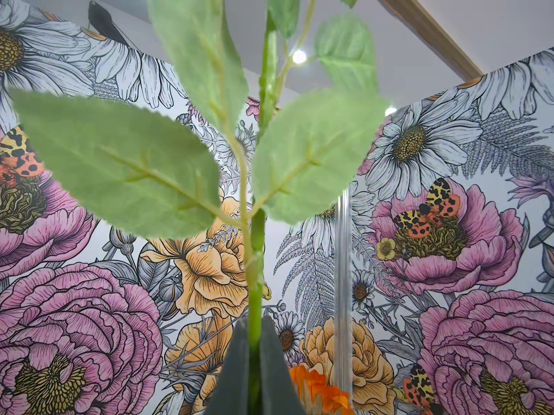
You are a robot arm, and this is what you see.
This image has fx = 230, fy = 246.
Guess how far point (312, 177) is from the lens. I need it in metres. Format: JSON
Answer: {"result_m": 0.076}
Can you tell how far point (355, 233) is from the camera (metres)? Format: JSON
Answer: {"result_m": 0.796}
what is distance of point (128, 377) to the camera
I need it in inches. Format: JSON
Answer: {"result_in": 17.3}
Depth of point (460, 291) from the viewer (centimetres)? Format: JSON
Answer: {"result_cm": 57.2}
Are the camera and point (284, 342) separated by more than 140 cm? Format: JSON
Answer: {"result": false}
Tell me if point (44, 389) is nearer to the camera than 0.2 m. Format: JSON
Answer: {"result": false}
